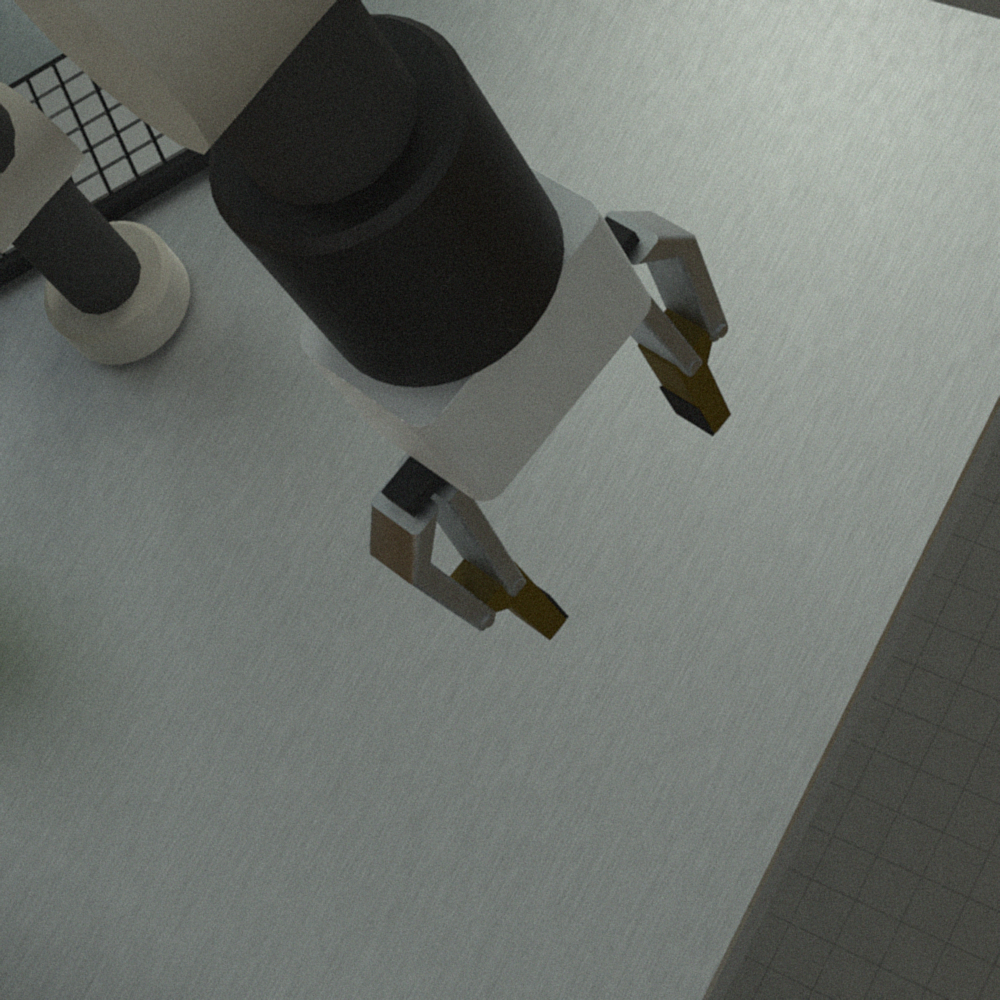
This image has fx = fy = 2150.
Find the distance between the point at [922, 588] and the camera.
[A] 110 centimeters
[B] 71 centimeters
[A]

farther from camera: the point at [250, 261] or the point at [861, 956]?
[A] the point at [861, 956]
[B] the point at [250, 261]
[A]

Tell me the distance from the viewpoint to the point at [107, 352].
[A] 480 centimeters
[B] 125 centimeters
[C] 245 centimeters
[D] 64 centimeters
[B]

